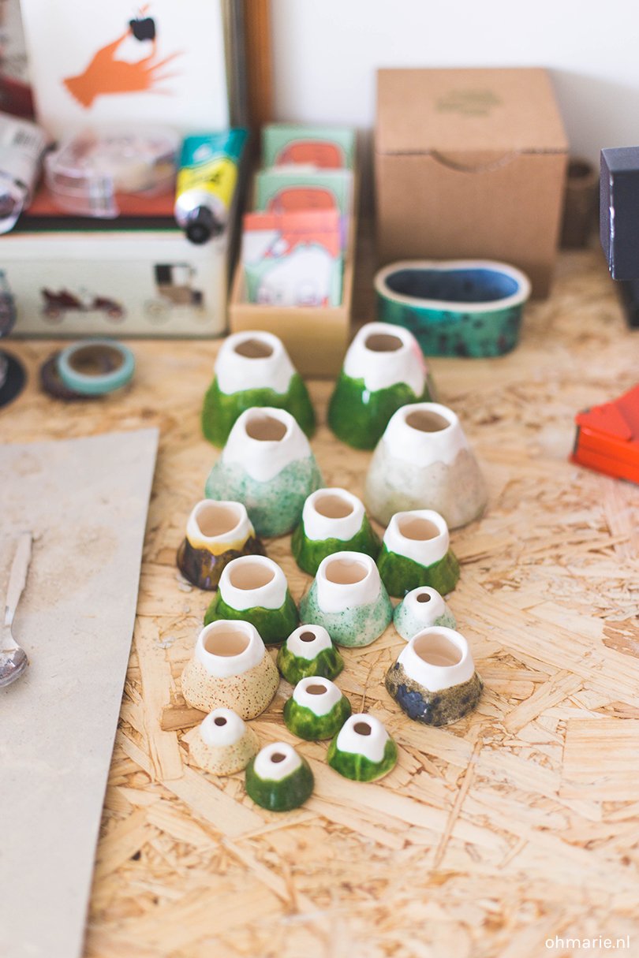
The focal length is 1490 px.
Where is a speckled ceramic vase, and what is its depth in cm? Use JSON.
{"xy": [267, 469], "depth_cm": 98.2}
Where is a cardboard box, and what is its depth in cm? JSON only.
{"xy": [470, 167], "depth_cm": 113.1}
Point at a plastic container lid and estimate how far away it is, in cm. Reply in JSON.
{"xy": [110, 169], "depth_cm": 113.8}
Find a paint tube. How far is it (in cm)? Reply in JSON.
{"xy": [208, 182], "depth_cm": 110.9}
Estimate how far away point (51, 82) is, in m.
1.171
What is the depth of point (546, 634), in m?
0.940
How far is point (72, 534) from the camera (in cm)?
99.8
